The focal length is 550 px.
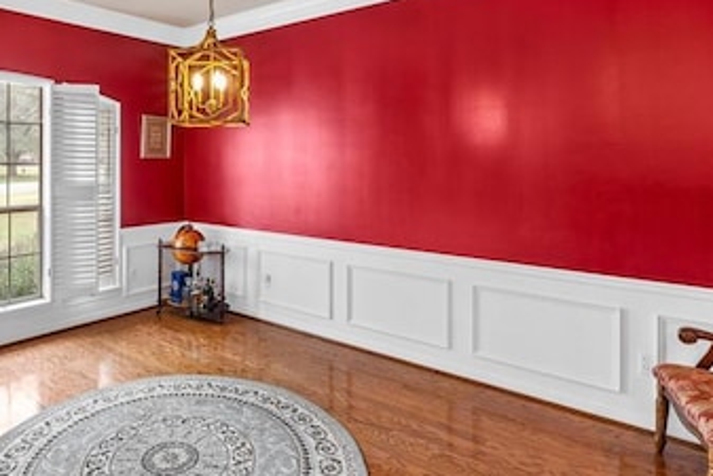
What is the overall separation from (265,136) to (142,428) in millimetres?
2877

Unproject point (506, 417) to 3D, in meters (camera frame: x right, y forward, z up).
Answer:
(0.84, 3.71, -1.04)

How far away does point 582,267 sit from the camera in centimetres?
378

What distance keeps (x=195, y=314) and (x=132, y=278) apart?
75cm

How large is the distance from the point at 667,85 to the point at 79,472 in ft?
12.3

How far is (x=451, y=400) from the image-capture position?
3881 mm

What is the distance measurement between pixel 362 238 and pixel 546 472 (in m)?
2.11

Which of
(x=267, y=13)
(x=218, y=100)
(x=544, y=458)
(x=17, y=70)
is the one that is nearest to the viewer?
(x=218, y=100)

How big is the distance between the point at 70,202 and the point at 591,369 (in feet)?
13.6

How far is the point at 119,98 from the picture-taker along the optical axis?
488 centimetres

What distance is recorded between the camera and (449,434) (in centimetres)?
343

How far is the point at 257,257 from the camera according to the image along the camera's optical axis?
529cm

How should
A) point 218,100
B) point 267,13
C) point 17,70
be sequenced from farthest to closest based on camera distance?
point 267,13 > point 17,70 > point 218,100

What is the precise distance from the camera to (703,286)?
345 cm

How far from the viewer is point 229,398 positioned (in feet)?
11.7

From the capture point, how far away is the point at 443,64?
407 centimetres

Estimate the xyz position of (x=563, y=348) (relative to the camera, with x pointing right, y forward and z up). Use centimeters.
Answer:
(123, 386, -64)

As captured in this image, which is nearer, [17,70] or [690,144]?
[690,144]

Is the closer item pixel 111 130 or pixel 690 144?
pixel 690 144

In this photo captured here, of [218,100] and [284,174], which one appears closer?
[218,100]

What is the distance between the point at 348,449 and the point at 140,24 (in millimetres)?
4236

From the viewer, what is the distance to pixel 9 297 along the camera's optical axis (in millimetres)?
4332

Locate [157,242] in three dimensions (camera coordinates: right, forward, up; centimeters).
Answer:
(-208, 544, -4)
